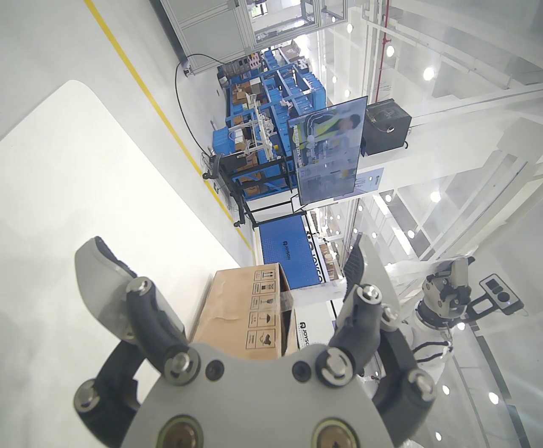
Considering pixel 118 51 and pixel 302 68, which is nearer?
pixel 118 51

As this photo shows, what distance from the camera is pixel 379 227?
563.1 centimetres

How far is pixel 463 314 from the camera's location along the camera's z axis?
1.069 ft

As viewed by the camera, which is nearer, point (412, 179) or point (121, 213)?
point (121, 213)

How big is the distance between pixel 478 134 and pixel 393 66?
245.0cm

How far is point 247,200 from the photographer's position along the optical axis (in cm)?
374.3

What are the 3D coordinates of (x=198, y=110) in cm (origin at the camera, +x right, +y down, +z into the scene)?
(-80.3, -154.5, 261.8)

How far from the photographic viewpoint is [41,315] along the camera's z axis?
0.534 ft

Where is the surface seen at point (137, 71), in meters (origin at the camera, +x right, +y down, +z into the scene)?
(-0.893, -1.142, 1.403)

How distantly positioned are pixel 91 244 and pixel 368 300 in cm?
12.0

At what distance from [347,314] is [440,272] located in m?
0.37

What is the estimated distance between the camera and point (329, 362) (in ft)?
0.18

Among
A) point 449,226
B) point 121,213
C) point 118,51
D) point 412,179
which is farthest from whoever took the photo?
point 449,226

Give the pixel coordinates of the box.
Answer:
(246, 310)

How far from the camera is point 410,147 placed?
326.9 cm

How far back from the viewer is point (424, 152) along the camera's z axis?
10.284 ft

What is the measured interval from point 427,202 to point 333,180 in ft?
10.38

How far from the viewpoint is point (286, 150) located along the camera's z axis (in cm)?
294.2
